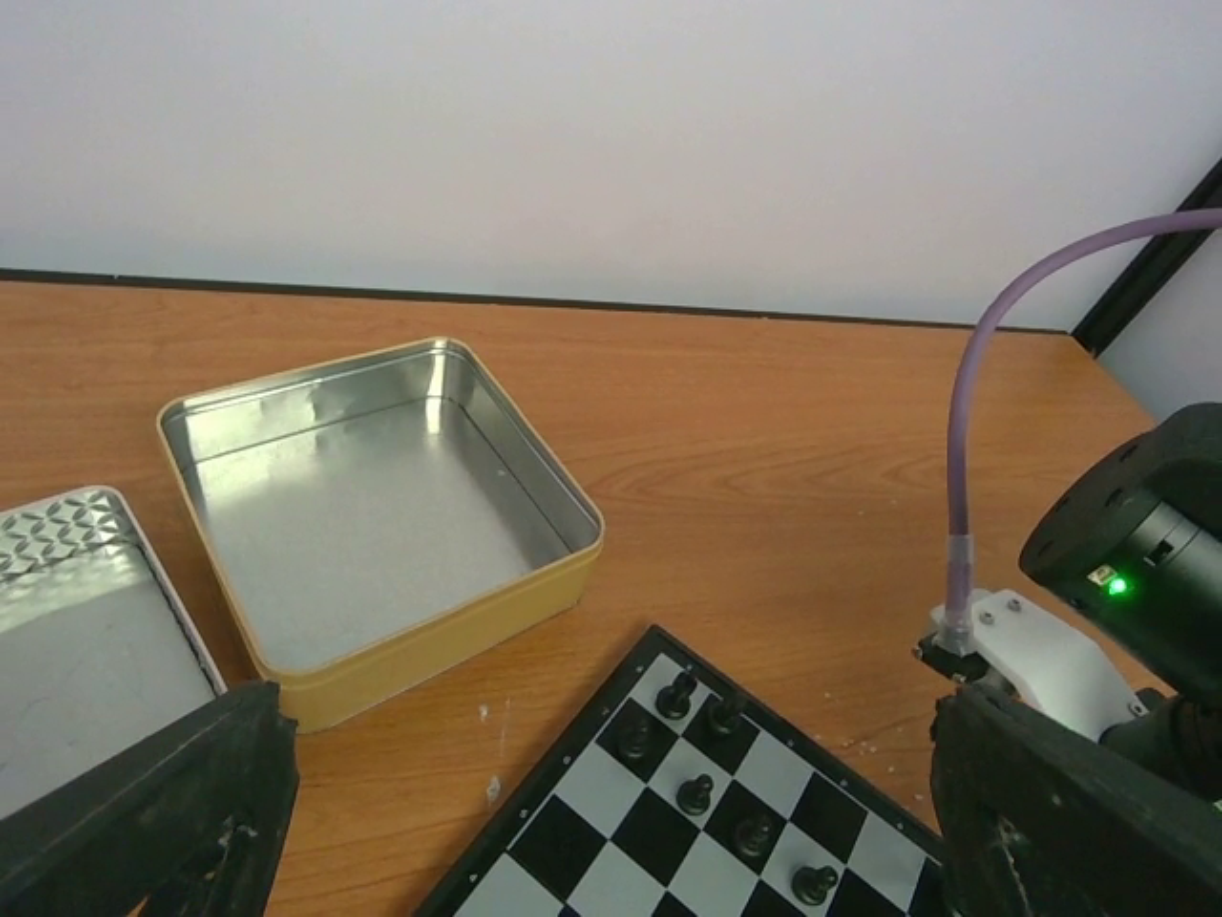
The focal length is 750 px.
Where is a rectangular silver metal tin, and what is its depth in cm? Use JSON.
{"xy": [371, 491], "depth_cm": 44.9}
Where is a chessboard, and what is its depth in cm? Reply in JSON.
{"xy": [638, 774], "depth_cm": 6.9}
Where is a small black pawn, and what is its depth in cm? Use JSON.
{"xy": [673, 702], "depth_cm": 37.6}
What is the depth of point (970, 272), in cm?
75.0
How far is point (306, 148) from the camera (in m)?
0.514
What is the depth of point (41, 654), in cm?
34.2
